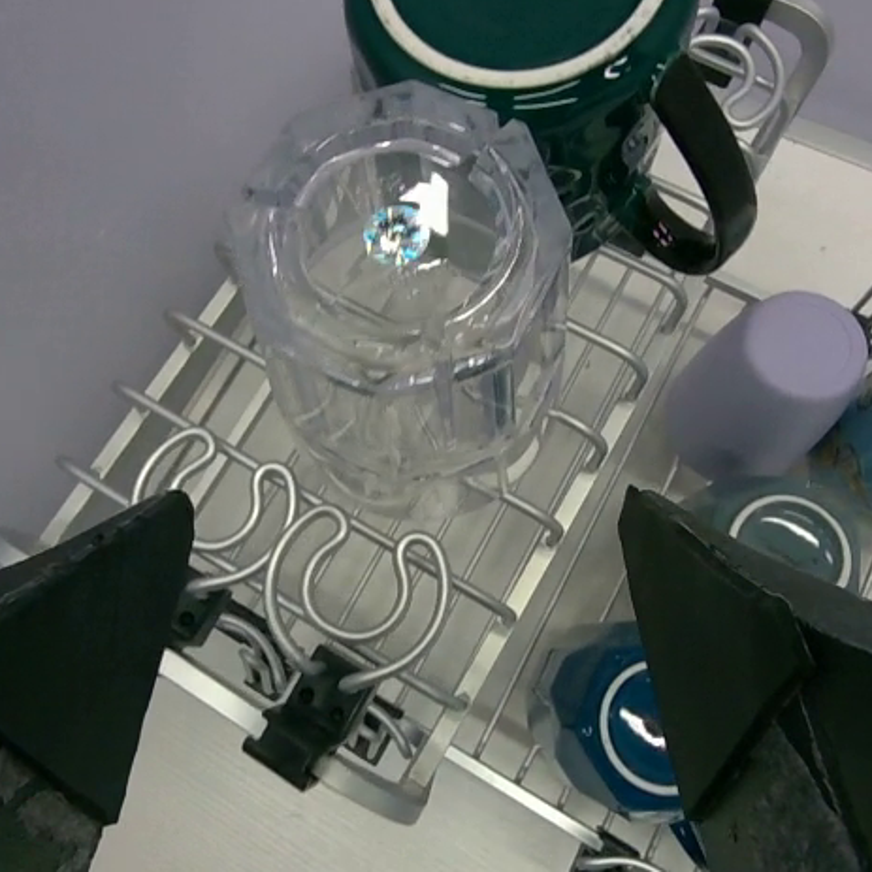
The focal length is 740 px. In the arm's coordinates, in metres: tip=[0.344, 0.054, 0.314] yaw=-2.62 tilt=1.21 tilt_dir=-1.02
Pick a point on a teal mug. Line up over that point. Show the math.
Teal mug: pixel (571, 53)
Spot straight below the gripper: (446, 651)
Gap right in the image ≈ 0.037 m
Gap up in the image ≈ 0.099 m
Image right, in the arm's axes = (cos(yaw), sin(yaw)) = (cos(-2.62), sin(-2.62)) = (-0.867, -0.498)
Image up, in the arm's axes = (-sin(yaw), cos(yaw)) = (0.498, -0.867)
Move = gap right × image right + gap up × image up = 0.037 × (-0.867, -0.498) + 0.099 × (0.498, -0.867) = (0.017, -0.104) m
Target = tip + move = (0.344, 0.054) + (0.017, -0.104) = (0.361, -0.050) m
Length of the move = √(0.017² + (-0.104)²) = 0.105 m
Lined up already (within 0.02 m)? 0.105 ≥ 0.02, so no
